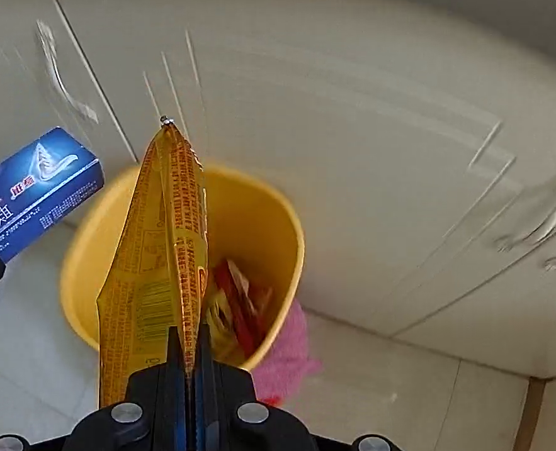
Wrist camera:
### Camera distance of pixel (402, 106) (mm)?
Approximately 231 millimetres.

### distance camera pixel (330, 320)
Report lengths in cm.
Approximately 77.9 centimetres.

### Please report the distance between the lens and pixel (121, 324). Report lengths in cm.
Approximately 12.4 centimetres.

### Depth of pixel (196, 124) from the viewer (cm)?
Approximately 32.5 centimetres.

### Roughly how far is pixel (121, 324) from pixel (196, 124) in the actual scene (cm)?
Approximately 23.6 centimetres.

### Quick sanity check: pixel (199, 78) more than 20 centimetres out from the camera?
Yes.

